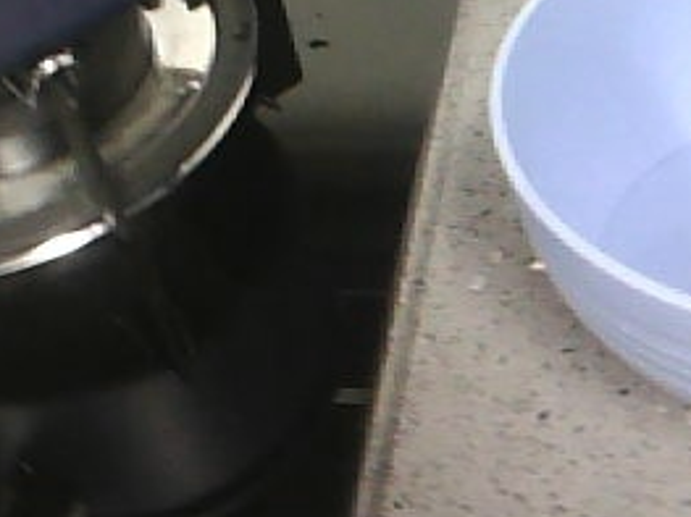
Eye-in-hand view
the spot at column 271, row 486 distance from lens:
0.306 m.
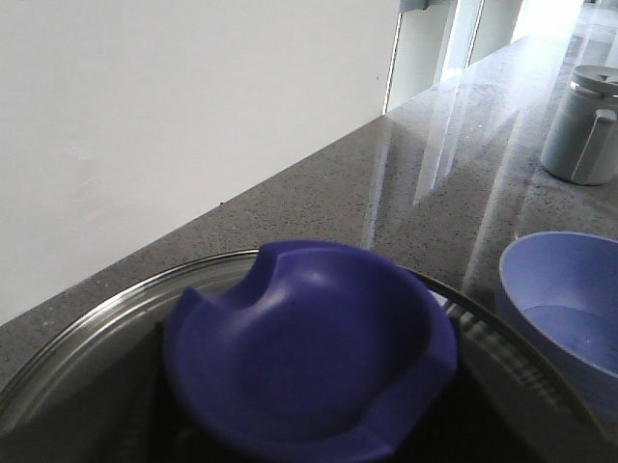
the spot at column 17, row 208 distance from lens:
0.308 m.
